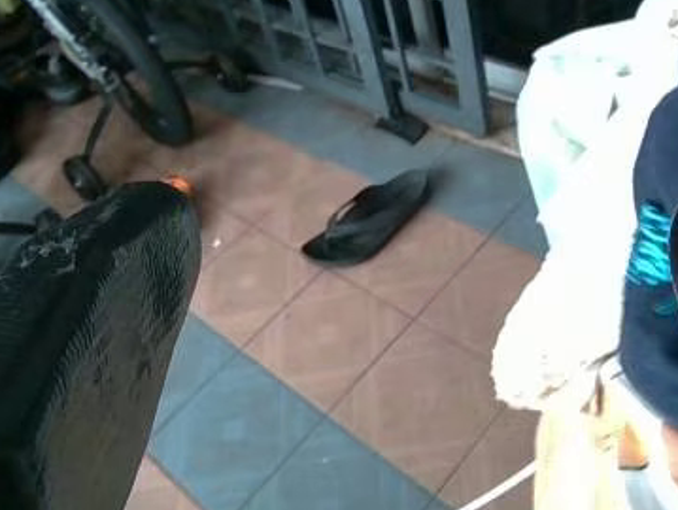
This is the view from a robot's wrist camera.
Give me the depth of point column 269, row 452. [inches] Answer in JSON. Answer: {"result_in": 40.1}
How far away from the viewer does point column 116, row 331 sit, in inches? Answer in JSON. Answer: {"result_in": 3.0}
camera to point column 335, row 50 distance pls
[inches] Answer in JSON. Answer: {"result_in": 50.9}
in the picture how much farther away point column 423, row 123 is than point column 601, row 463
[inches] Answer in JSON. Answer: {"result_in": 38.9}
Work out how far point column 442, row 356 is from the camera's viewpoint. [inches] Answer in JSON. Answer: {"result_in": 40.1}
